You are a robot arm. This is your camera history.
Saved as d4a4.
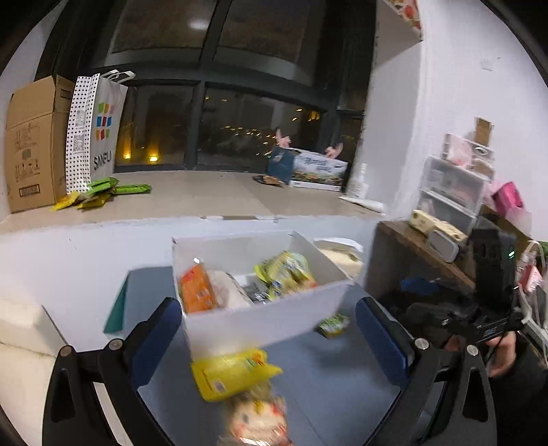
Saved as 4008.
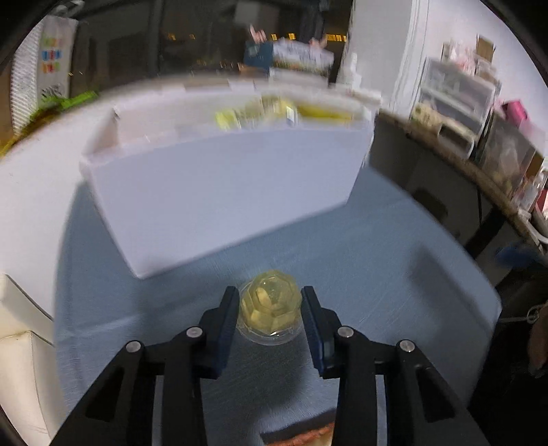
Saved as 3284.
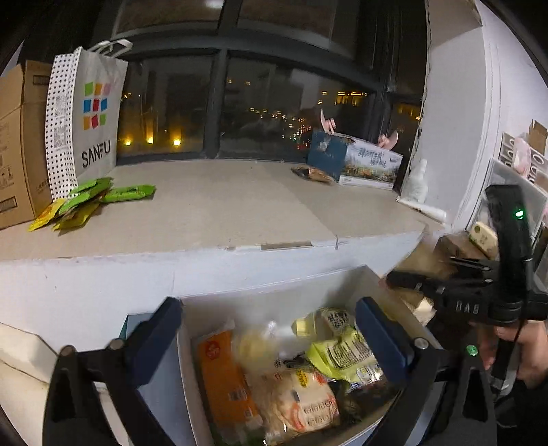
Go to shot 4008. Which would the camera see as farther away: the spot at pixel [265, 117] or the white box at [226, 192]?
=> spot at pixel [265, 117]
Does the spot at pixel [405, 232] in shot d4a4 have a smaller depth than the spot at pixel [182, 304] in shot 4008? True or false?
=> False
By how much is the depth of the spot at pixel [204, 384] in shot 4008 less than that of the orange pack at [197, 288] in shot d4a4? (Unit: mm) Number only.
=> 240
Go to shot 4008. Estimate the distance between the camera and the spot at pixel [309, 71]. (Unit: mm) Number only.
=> 636
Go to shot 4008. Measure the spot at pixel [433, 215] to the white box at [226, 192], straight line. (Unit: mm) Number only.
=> 1355
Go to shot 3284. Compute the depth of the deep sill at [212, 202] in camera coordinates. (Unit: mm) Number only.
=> 411
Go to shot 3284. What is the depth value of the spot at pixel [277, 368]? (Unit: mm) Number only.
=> 202
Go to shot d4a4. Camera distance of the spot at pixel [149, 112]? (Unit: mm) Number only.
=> 698
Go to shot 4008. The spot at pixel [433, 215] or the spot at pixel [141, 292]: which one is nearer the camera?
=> spot at pixel [141, 292]
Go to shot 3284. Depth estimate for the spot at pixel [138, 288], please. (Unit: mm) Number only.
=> 276
